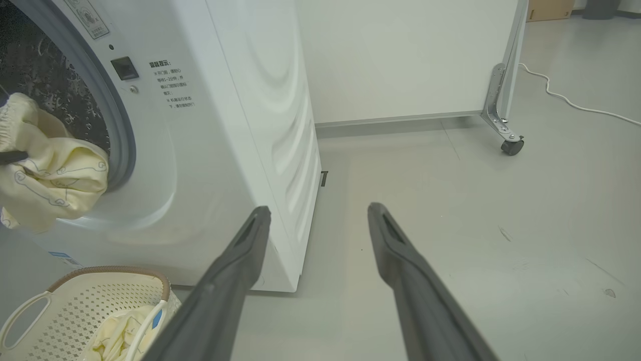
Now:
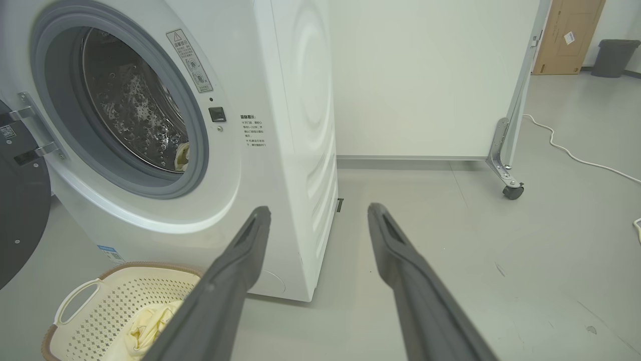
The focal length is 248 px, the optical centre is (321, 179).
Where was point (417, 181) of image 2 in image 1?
[408, 144]
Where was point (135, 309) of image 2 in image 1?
[101, 318]
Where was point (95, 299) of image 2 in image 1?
[48, 314]
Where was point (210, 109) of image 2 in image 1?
[114, 62]
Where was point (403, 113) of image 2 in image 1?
[387, 67]
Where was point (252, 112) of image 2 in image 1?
[164, 57]
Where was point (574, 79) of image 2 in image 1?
[566, 23]
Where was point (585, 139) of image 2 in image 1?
[583, 84]
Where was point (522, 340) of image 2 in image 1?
[535, 310]
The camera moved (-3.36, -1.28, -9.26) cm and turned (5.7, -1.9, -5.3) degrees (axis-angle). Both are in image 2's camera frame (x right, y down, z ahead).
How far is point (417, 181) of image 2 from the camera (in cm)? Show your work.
Match in image 1: (408, 144)
Lens distortion: small
With the camera's turn undone = (408, 144) rotated by (-5.7, 1.9, 5.3) degrees = (418, 177)
Parallax in y = 177 - 181 = -4 px, too small to triangulate
Depth ≈ 95.9 cm
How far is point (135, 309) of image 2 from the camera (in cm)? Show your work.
Match in image 1: (101, 318)
Lens distortion: too large to triangulate
Depth ≈ 59.1 cm
